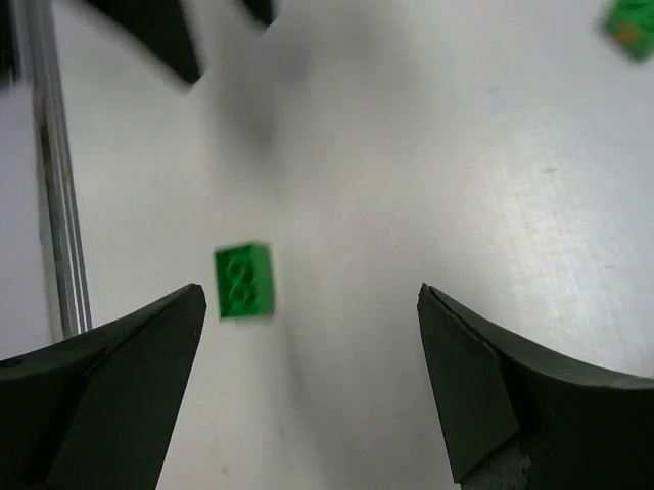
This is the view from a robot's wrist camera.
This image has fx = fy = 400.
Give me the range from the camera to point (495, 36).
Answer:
0.236 m
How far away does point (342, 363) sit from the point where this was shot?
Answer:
0.251 m
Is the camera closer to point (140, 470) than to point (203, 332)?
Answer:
Yes
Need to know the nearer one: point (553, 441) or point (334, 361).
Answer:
Point (553, 441)
